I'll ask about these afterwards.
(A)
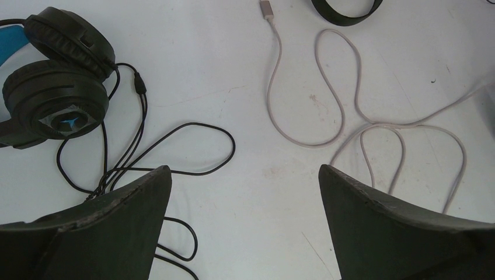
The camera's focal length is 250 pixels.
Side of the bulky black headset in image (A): left.
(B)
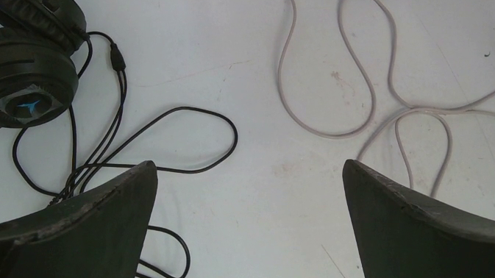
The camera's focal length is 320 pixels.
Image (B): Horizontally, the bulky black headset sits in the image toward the left.
